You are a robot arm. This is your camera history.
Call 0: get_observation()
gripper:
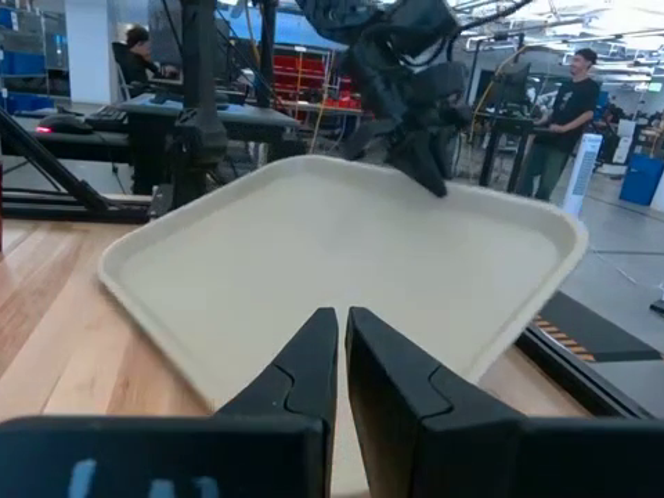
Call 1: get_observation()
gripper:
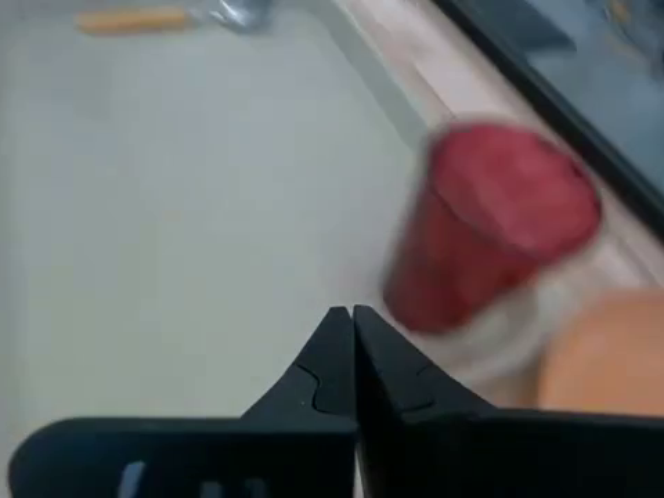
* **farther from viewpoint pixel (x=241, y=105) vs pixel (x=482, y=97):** Pixel (x=482, y=97)
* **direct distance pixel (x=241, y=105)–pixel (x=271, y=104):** 0.03 m
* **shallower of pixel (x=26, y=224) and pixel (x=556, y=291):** Pixel (x=26, y=224)
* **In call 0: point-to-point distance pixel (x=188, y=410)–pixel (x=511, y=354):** 0.32 m
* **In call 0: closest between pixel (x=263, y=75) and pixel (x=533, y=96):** Pixel (x=263, y=75)
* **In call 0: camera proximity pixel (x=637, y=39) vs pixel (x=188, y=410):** Pixel (x=188, y=410)
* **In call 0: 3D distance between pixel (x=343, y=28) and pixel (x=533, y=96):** 4.85 m
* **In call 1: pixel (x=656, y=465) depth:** 0.04 m
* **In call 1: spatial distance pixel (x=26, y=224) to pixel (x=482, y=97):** 0.41 m
